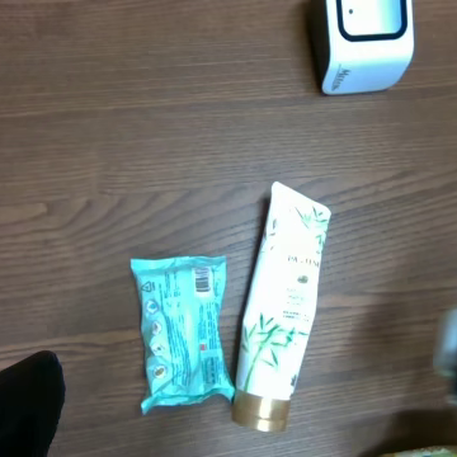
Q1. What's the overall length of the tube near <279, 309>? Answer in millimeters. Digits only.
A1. 203

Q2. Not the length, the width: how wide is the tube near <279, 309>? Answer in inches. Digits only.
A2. 2.3

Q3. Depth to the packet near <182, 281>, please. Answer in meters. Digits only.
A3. 0.368

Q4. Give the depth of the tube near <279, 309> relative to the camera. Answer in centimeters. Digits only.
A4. 36.1

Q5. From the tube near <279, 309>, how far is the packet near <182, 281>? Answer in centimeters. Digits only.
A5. 9.0

